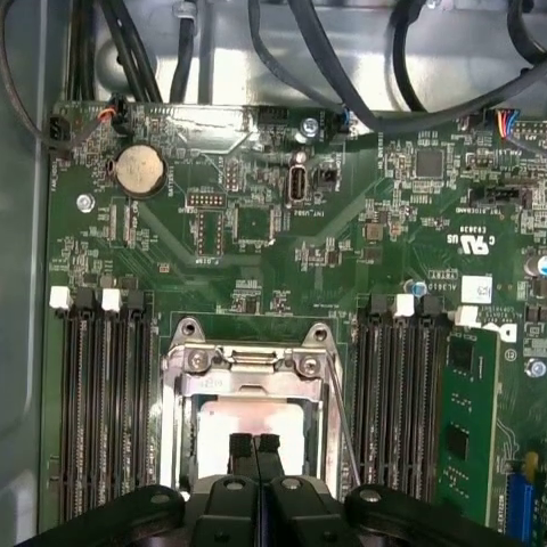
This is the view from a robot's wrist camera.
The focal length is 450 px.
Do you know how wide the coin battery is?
2.2 centimeters
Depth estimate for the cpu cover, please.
18.6 centimeters
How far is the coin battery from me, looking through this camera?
18.7 centimeters
